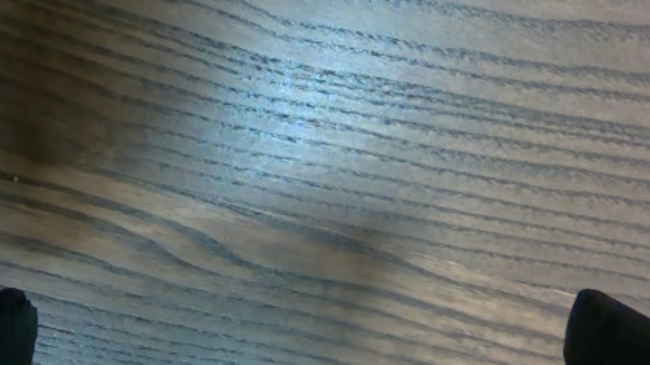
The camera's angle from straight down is 19 deg.
